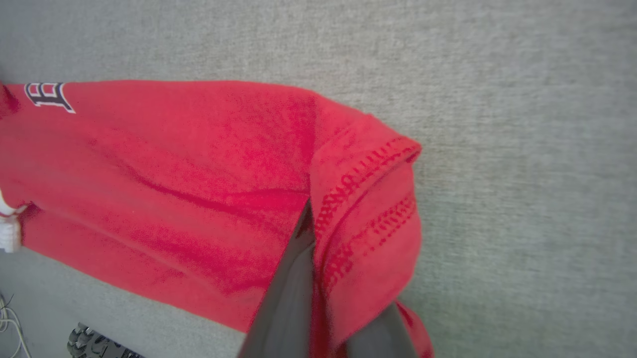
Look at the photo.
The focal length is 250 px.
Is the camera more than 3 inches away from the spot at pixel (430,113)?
yes

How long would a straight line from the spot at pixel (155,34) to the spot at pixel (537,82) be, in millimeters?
~188 millimeters

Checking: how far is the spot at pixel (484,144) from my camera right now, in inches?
~3.5 inches

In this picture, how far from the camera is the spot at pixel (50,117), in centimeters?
~16.2 centimeters

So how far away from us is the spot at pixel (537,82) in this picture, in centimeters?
~8.3 centimeters

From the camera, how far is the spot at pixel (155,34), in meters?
~0.139 meters

